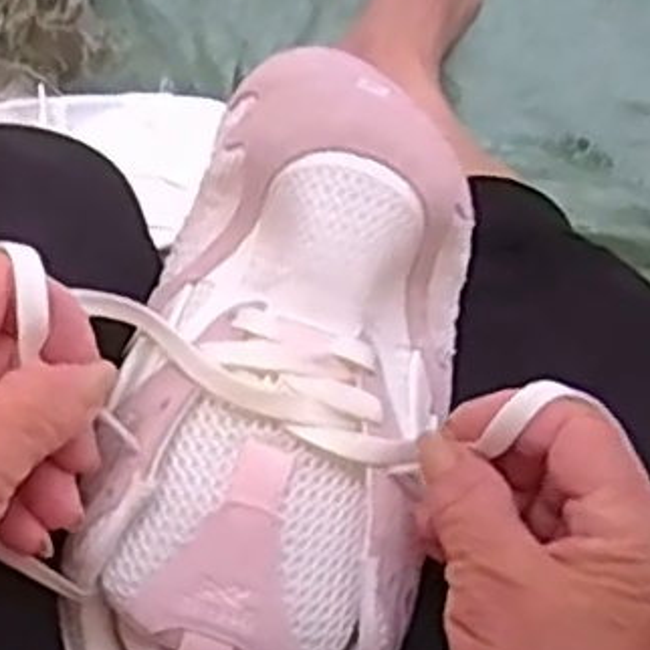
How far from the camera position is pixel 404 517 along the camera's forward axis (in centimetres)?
35.3

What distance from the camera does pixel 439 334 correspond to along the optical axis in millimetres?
402

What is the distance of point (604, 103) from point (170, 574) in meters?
0.559

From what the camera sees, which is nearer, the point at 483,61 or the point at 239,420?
the point at 239,420

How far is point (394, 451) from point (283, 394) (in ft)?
0.125

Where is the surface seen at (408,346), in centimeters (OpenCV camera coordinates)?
(2.7, 0.7, 38.9)

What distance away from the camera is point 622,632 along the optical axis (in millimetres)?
294

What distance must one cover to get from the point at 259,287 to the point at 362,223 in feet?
0.121

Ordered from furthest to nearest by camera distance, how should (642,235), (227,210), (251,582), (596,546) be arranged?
(642,235)
(227,210)
(251,582)
(596,546)

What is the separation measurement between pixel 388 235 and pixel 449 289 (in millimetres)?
48

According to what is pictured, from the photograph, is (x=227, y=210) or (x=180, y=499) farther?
(x=227, y=210)

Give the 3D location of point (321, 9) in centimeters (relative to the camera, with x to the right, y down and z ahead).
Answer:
(-0.3, -21.0, 80.3)

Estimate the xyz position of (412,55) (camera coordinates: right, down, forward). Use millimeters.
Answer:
(51, -159, 718)

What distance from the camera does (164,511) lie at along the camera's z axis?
34.2 cm

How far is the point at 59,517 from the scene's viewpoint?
0.328 metres

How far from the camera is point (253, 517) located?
0.340 meters

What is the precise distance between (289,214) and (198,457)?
79mm

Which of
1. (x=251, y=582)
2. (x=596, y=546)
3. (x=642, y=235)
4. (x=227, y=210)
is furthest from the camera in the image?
(x=642, y=235)

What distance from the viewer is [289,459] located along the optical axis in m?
0.343

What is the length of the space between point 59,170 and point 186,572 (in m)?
0.145

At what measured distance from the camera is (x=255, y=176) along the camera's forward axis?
371mm

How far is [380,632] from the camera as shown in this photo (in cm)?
34.3
